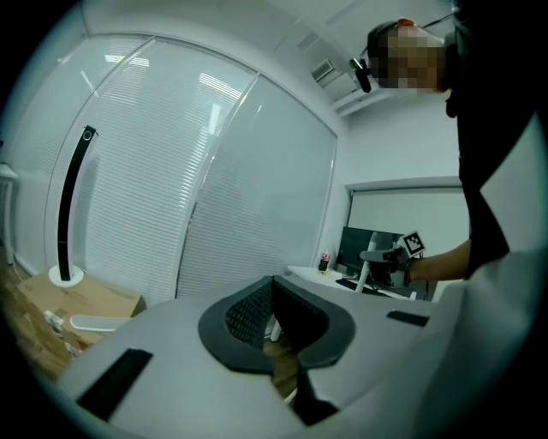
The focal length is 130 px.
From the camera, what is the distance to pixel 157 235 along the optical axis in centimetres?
60.8

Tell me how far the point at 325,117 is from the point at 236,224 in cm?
159.0

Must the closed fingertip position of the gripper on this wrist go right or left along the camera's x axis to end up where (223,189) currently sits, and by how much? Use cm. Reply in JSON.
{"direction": "left", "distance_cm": 33.1}

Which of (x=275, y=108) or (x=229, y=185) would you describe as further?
(x=275, y=108)

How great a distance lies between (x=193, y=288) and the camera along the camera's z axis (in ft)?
2.390

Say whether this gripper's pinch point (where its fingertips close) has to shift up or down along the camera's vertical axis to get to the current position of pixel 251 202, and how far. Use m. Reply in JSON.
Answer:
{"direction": "up", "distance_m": 0.151}

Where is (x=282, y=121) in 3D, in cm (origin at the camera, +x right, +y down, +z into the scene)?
(8.9, -84.5, 98.9)

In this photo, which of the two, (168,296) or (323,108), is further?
(323,108)

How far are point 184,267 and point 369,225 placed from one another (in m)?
1.711

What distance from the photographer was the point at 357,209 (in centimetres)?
137.5

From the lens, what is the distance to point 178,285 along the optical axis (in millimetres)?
678

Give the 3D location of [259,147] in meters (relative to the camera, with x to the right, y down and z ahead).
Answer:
(-0.098, -0.525, 0.901)

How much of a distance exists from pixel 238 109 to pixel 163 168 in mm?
675

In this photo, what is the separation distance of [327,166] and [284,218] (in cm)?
78.8

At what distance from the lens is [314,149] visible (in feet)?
3.901

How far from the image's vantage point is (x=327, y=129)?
4.245 ft

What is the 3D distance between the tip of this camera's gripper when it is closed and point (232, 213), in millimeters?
783

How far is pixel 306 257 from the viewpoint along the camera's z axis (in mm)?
1200

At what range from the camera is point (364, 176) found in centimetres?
125.3

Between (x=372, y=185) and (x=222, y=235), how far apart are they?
156.4 cm

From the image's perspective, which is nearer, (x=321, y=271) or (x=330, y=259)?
(x=321, y=271)

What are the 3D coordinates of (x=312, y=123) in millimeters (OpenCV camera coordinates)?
(428, -1003, 1172)

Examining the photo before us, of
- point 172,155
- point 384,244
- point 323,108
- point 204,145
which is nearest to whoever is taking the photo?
point 172,155

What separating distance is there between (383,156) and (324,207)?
3.014 ft

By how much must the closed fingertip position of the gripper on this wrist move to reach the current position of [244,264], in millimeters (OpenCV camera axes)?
(-216, 297, 788)

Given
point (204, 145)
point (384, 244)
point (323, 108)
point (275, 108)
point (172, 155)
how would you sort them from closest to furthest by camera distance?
point (172, 155) → point (204, 145) → point (384, 244) → point (275, 108) → point (323, 108)

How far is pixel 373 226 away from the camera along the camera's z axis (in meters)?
1.169
